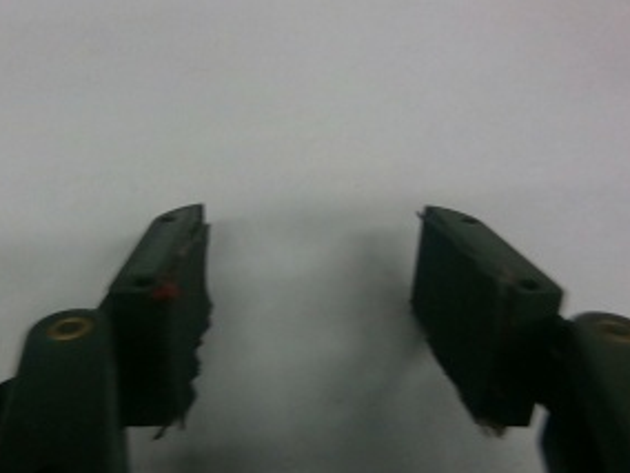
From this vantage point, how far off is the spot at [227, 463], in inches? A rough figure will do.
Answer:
4 inches.
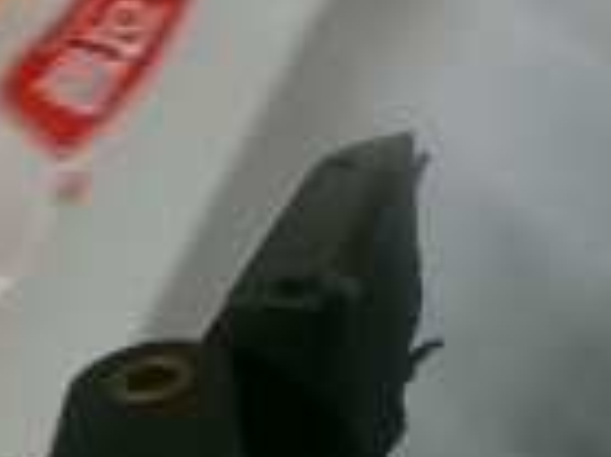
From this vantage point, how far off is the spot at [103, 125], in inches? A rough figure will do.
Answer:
6 inches.
